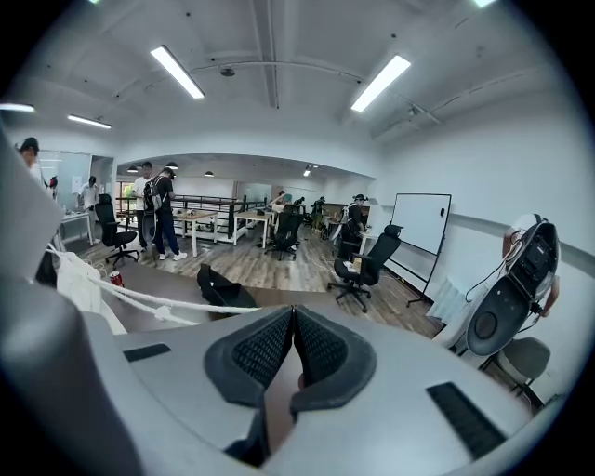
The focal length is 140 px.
Say how much deeper the point at (374, 182) sits than the point at (400, 223). (in meters) Answer: About 0.89 meters.
Quick one: depth of the point at (196, 282), in meters? Answer: About 0.57 meters.
Determine whether the point at (329, 280) or the point at (195, 152) is closer to the camera. Answer: The point at (329, 280).
Find the distance between the point at (400, 223) and the point at (329, 280). (in meters) Answer: About 1.72 meters.
How far away from the viewer does the point at (296, 240) sit, in meters? Answer: About 2.81 meters.
How far apart, point to point, are the point at (195, 152) and the point at (196, 282), in meters? Answer: About 3.52 meters.
How far apart, point to point, are the point at (296, 240) and the point at (235, 137), in meters? Answer: About 2.69 meters.
Could you estimate how far the point at (235, 137) is from the camera, in meters? Answer: About 2.62 meters.
